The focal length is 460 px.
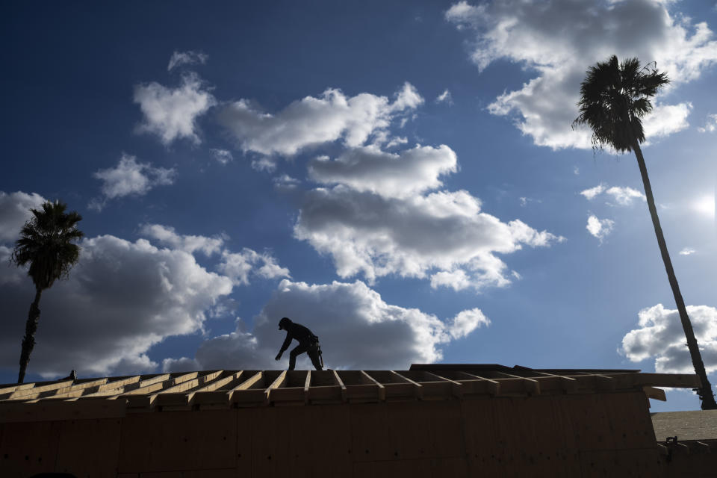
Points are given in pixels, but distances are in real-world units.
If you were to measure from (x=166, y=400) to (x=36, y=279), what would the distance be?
2384 cm

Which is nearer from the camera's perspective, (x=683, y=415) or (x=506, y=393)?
(x=506, y=393)

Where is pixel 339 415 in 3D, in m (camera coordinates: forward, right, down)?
(7.65, -0.32, 2.96)

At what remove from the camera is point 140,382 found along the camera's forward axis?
10.2m

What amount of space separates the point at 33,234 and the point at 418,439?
27313mm

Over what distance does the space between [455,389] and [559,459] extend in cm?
212

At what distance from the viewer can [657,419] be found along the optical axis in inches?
540

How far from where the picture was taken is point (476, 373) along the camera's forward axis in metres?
11.2

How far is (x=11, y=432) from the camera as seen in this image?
7.04 m

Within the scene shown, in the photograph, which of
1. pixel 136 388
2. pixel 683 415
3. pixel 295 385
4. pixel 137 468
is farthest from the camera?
pixel 683 415

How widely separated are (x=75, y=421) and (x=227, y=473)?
8.25ft

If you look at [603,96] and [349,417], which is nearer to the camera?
[349,417]

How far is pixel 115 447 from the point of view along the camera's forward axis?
282 inches

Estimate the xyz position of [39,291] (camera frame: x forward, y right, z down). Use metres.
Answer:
(25.64, -17.87, 2.95)

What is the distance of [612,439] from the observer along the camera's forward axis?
26.2 ft

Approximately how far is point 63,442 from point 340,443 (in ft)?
14.0

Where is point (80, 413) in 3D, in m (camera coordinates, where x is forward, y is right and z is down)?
(6.70, -4.08, 2.56)

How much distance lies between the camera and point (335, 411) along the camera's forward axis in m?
7.67

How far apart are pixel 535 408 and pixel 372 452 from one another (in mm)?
2981

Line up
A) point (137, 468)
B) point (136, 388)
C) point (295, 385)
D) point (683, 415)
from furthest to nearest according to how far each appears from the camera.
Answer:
point (683, 415)
point (295, 385)
point (136, 388)
point (137, 468)

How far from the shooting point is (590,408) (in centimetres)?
812

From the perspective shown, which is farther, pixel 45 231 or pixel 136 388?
pixel 45 231

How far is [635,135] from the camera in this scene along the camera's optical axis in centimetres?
2444
